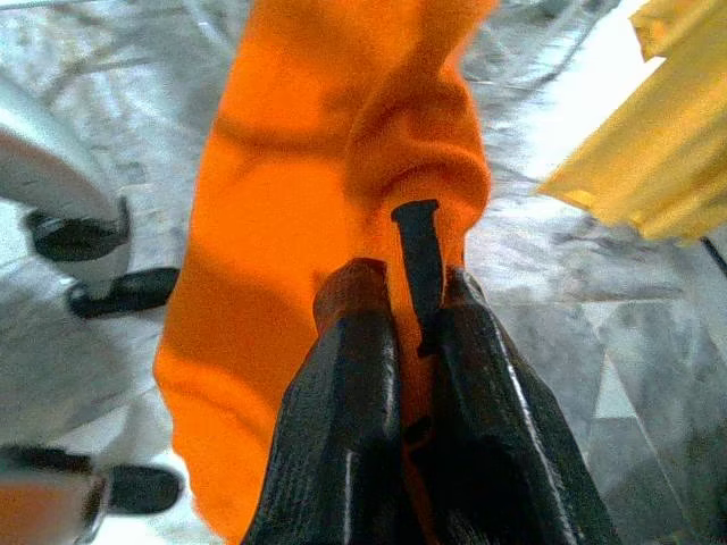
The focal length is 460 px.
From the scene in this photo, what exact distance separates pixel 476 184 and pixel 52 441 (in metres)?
0.811

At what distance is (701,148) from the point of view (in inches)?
30.28

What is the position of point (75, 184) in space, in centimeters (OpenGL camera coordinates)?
(-24.7, 7.1, -39.2)

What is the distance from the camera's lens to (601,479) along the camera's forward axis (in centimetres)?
87.0

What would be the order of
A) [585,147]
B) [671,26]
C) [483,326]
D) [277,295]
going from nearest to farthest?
1. [483,326]
2. [277,295]
3. [671,26]
4. [585,147]

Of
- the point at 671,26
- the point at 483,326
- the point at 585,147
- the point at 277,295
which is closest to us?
the point at 483,326

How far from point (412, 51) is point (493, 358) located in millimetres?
52

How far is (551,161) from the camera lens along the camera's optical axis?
3.725 ft

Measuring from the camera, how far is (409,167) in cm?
8.3

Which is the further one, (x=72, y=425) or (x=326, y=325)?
(x=72, y=425)

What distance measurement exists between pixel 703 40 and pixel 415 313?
2.608ft

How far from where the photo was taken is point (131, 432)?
0.707 metres

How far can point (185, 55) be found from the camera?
1008mm

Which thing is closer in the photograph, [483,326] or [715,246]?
[483,326]

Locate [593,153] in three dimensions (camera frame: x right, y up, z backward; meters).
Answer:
(0.432, 0.213, -0.858)

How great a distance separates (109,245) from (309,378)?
505 mm

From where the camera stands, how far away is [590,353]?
0.956 m

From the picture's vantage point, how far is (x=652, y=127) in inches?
30.90

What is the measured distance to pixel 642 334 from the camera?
100.5cm

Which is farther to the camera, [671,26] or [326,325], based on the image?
[671,26]

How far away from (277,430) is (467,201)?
0.051m

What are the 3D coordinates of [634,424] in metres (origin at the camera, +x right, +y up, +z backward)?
(0.546, -0.316, -0.922)

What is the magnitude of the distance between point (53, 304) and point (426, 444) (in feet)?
2.852
